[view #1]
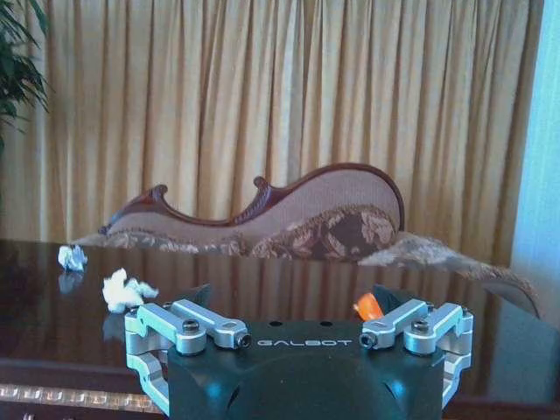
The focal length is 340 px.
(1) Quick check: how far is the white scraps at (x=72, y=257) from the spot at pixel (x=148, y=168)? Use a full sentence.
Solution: The actual distance between the white scraps at (x=72, y=257) and the spot at pixel (x=148, y=168) is close to 201 cm.
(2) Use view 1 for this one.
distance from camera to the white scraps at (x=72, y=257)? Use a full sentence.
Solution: The z-distance from the camera to the white scraps at (x=72, y=257) is 58 cm.
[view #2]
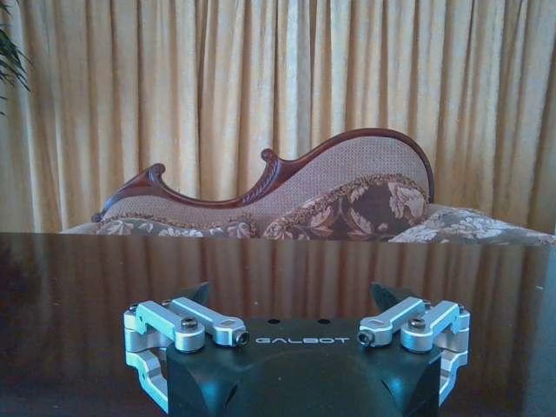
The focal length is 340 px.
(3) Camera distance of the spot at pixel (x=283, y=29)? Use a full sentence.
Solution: Along the camera's viewing axis, the spot at pixel (x=283, y=29) is 208 cm out.
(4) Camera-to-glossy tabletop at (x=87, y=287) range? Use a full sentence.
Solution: The estimated depth of the glossy tabletop at (x=87, y=287) from the camera is 32 cm.
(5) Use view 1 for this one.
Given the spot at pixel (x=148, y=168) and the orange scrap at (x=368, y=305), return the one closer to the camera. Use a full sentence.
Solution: Looking at the spot at pixel (x=148, y=168) and the orange scrap at (x=368, y=305), what sits nearer the lens is the orange scrap at (x=368, y=305).
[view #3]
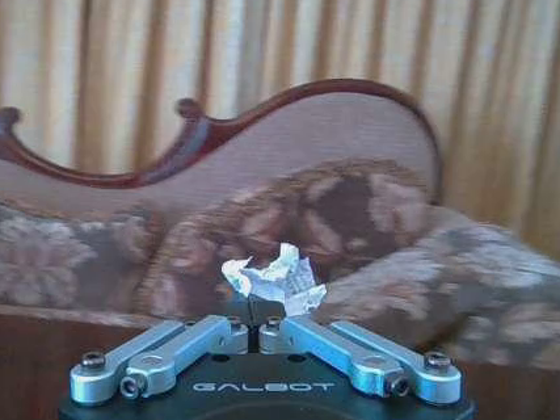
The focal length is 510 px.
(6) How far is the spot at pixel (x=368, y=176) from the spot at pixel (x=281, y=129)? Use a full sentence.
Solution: The distance of the spot at pixel (x=368, y=176) from the spot at pixel (x=281, y=129) is about 33 cm.
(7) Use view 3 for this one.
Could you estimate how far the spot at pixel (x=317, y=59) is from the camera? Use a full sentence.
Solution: The camera's distance to the spot at pixel (x=317, y=59) comes out to 209 cm.
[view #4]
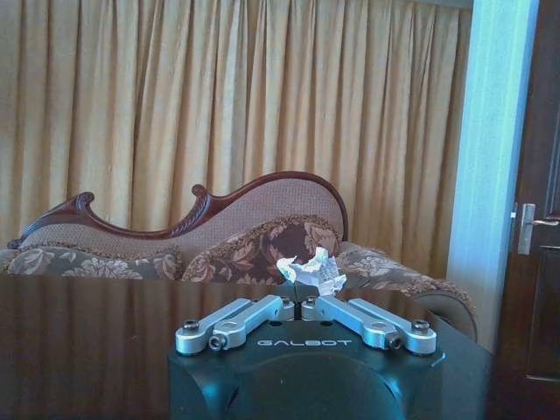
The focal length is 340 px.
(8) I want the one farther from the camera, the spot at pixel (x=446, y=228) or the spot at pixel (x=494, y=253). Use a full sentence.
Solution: Between the spot at pixel (x=446, y=228) and the spot at pixel (x=494, y=253), the object deeper in the scene is the spot at pixel (x=446, y=228).
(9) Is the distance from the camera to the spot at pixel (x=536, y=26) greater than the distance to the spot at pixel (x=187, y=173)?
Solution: no
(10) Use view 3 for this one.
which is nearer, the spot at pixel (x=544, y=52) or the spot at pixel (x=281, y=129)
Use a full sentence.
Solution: Comparing how far the spot at pixel (x=544, y=52) and the spot at pixel (x=281, y=129) are from the camera, the nearer is the spot at pixel (x=281, y=129).
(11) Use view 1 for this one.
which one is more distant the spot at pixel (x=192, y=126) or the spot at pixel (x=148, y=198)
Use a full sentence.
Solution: Given the spot at pixel (x=192, y=126) and the spot at pixel (x=148, y=198), the farther one from the lens is the spot at pixel (x=192, y=126).
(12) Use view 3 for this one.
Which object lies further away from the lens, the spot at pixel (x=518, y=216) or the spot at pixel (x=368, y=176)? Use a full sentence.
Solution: Of the spot at pixel (x=518, y=216) and the spot at pixel (x=368, y=176), the one sitting further away is the spot at pixel (x=518, y=216).
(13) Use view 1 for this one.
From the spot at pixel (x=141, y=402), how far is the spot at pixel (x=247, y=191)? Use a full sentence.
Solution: Measured in 3D, the distance from the spot at pixel (x=141, y=402) to the spot at pixel (x=247, y=191) is 217 cm.
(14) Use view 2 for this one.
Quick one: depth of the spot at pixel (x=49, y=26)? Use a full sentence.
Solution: The z-distance from the camera to the spot at pixel (x=49, y=26) is 212 cm.
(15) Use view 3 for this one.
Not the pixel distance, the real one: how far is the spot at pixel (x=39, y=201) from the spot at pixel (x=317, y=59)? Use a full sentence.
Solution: The actual distance between the spot at pixel (x=39, y=201) and the spot at pixel (x=317, y=59) is close to 122 cm.
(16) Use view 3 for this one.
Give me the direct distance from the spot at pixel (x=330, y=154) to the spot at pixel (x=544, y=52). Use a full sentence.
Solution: As the crow flies, the spot at pixel (x=330, y=154) to the spot at pixel (x=544, y=52) is 119 cm.
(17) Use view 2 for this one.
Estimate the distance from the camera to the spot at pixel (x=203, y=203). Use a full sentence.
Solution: As far as I can tell, the spot at pixel (x=203, y=203) is 172 cm from the camera.
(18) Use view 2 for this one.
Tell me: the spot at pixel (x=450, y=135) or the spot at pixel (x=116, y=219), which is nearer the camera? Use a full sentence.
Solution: When the spot at pixel (x=450, y=135) and the spot at pixel (x=116, y=219) are compared by distance to the camera, the closer is the spot at pixel (x=116, y=219).
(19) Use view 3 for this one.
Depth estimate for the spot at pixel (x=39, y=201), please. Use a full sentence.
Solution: The spot at pixel (x=39, y=201) has a depth from the camera of 144 cm.
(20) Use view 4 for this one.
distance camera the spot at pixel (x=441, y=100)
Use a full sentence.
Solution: Along the camera's viewing axis, the spot at pixel (x=441, y=100) is 249 cm out.
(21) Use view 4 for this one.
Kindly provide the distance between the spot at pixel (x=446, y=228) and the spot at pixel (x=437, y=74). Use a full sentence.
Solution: As the crow flies, the spot at pixel (x=446, y=228) to the spot at pixel (x=437, y=74) is 114 cm.
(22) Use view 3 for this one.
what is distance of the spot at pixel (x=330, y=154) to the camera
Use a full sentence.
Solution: In camera coordinates, the spot at pixel (x=330, y=154) has a depth of 153 cm.
